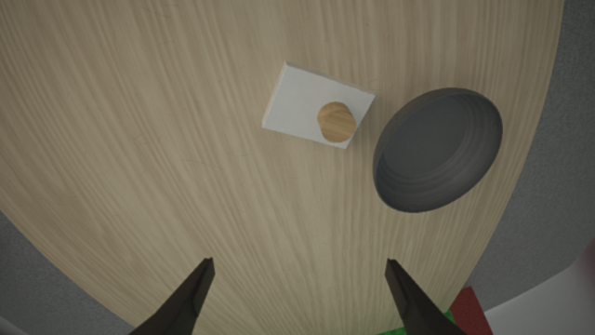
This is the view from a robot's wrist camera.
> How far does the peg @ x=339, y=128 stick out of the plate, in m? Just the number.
0.016
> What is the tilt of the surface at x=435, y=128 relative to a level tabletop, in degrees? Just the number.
0
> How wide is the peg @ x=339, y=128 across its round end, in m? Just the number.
0.026
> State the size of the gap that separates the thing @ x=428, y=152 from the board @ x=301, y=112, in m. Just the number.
0.019
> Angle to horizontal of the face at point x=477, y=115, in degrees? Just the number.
50
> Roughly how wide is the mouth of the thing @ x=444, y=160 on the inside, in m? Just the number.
0.127
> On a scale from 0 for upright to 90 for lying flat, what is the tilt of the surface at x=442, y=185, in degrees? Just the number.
32
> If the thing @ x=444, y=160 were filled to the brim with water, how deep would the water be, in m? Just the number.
0.033
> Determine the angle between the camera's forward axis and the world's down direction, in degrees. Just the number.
40
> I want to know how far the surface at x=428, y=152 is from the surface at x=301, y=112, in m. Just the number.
0.136
